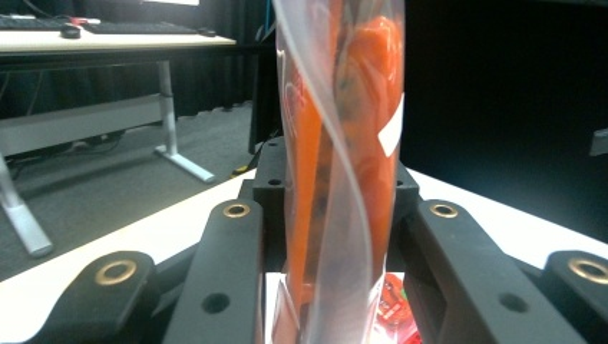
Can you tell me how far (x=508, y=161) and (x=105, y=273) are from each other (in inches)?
30.53

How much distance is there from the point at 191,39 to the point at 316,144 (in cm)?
139.5

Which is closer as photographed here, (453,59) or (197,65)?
(453,59)

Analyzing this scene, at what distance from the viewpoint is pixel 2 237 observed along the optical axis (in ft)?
4.033

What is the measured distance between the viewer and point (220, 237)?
6.8cm

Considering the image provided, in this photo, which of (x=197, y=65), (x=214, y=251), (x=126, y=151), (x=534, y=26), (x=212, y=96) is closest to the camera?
(x=214, y=251)

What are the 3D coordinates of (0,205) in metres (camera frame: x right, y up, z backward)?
(-1.322, -0.146, -1.349)

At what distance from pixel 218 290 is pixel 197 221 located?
1.301 ft

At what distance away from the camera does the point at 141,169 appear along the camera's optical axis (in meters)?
1.756

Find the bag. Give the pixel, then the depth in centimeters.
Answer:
(337, 144), 6.5 centimeters

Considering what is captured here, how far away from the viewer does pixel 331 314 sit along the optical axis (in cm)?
7.7

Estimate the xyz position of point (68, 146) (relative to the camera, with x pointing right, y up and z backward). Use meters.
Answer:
(-1.376, 0.148, -1.800)

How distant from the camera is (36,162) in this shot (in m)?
1.687

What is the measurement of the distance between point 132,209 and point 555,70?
1.581m

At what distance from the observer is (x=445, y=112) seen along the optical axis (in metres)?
0.721

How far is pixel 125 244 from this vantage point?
383 millimetres

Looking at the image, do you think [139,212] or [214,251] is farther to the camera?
[139,212]

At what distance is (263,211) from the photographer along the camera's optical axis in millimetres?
80
